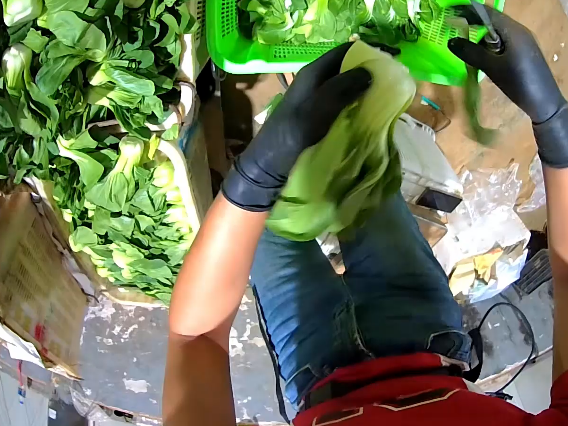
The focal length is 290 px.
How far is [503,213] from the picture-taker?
126.5 cm

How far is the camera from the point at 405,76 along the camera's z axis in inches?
6.57

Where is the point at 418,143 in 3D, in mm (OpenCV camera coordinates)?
(446, -235, 879)

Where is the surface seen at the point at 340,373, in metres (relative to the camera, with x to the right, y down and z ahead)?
(0.065, 0.212, 0.335)

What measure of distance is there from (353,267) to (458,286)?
1309 mm

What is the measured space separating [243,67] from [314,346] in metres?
0.53

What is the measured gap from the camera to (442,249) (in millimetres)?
1429

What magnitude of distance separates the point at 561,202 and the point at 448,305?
10.48 inches

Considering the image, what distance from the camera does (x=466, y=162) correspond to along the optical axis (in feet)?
3.82

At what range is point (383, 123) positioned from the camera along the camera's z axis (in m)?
0.18

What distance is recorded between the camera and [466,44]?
17.3 cm

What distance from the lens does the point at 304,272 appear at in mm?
515

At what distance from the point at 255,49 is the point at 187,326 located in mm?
646

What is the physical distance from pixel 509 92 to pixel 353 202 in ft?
0.57

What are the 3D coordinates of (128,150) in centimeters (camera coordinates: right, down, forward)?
(-29.1, -10.9, 47.3)

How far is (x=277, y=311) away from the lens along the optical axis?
509 mm

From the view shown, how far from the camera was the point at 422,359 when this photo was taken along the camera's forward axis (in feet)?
1.02

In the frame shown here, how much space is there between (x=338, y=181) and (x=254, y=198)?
7.2 centimetres
